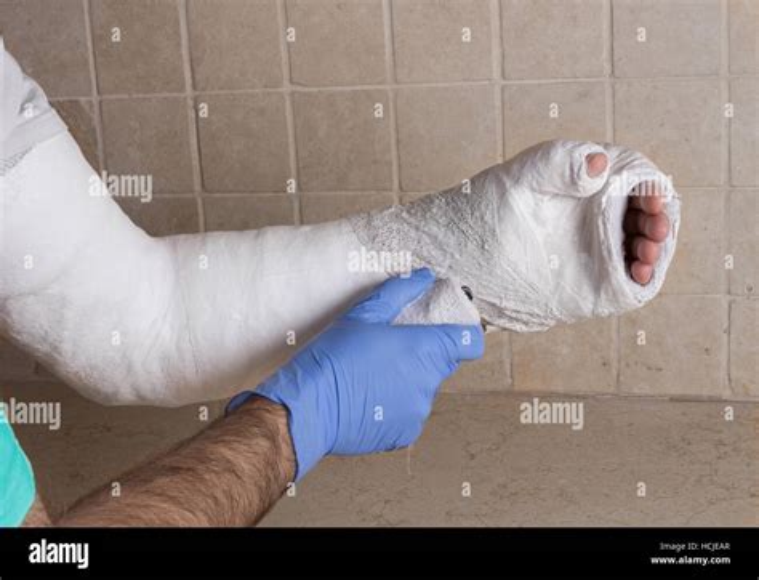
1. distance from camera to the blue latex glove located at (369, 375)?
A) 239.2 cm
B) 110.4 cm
B
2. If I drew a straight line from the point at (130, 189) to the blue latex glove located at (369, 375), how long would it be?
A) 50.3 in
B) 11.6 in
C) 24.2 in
C
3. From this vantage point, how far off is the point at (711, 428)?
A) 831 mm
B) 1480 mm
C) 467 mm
B
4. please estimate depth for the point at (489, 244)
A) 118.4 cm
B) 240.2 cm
A
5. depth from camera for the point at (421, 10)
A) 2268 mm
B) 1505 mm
B
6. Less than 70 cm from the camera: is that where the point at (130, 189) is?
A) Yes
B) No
B
